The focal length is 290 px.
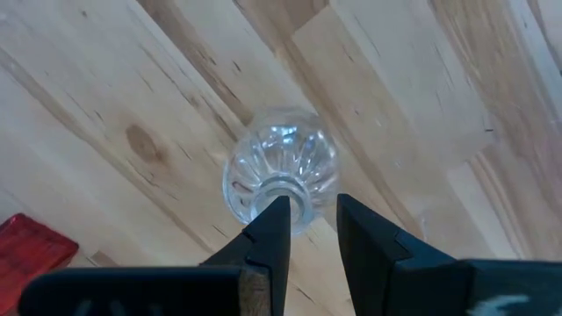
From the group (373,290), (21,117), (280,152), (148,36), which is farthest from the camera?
(21,117)

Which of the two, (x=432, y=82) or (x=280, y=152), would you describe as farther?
(x=432, y=82)

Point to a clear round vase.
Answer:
[281, 171]

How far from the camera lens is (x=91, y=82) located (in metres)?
0.186

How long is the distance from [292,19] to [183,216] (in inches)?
6.30

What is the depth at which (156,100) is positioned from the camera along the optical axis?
0.189 m

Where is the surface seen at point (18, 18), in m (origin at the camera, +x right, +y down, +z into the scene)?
(-0.165, -0.086, 0.174)

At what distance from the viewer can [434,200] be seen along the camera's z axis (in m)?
0.209

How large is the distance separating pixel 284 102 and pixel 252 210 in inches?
3.06

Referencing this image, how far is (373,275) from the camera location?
7.1 centimetres

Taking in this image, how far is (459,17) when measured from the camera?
0.547 feet

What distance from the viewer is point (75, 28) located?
0.175 meters

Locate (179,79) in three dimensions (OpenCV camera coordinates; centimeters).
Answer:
(-6.9, -5.1, 18.4)

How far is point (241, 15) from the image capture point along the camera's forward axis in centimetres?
17.0

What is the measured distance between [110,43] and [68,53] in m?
0.029

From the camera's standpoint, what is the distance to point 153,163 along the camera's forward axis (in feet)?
0.673

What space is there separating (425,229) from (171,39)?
223mm
